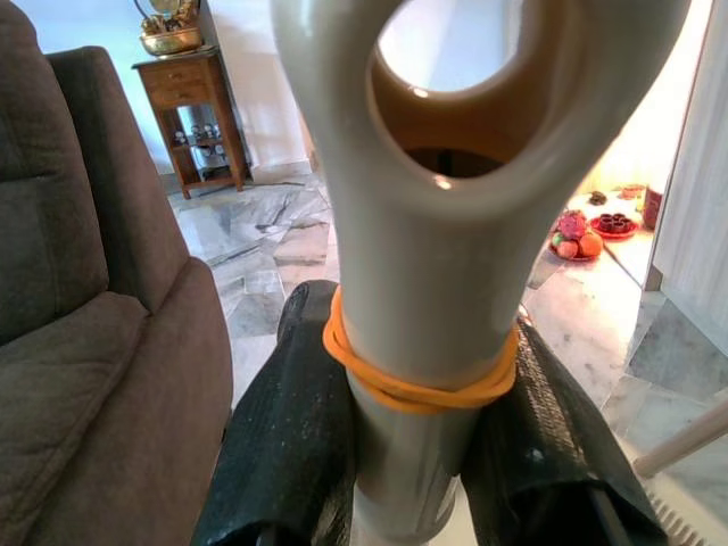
How far is the spot at pixel (687,397) from the spot at pixel (636,437)?
a: 176 millimeters
b: 627 millimeters
c: 333 millimeters
Answer: a
Please compare the spot at pixel (110,487) and the spot at pixel (190,286) and say which is nearer to the camera.
a: the spot at pixel (190,286)
b: the spot at pixel (110,487)
Answer: b
Looking at this photo, what's the depth of the spot at pixel (523,91)?
a: 71 millimeters
b: 36 millimeters
Answer: a
Please determine whether the spot at pixel (167,470) is closer to the camera than the spot at pixel (687,397).
a: No
b: Yes
Answer: b
I need the actual distance from the spot at pixel (110,487) to the spot at pixel (190,286), not the on-screen one.
a: 211 millimeters
b: 386 millimeters
c: 116 millimeters
d: 63 millimeters
Answer: b
is the camera less than 140 millimeters away from the spot at pixel (557,47)
a: Yes
b: No
Answer: a
